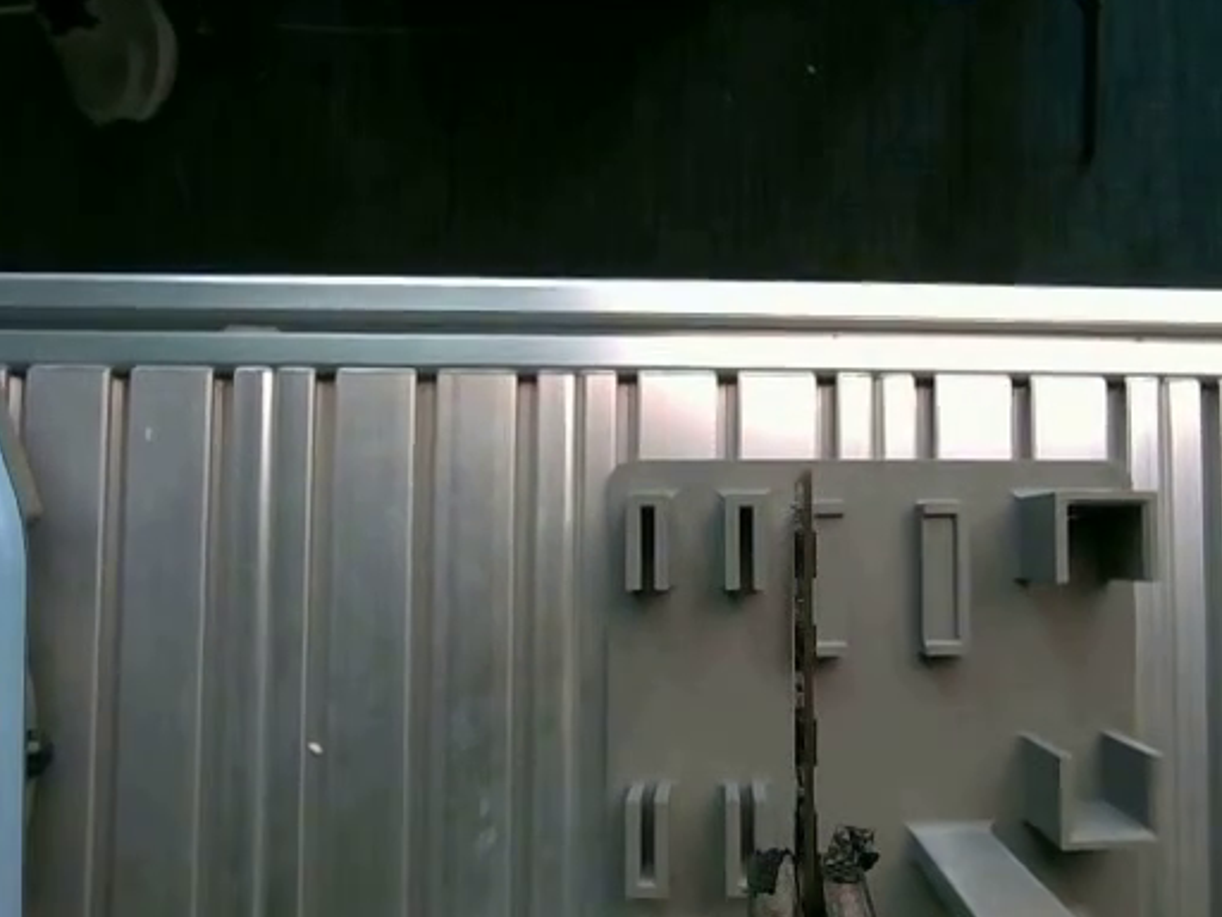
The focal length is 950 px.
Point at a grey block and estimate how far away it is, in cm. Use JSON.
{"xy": [1099, 552], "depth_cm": 37.2}
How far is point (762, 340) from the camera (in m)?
0.379
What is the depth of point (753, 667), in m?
0.365
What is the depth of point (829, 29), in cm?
121.8
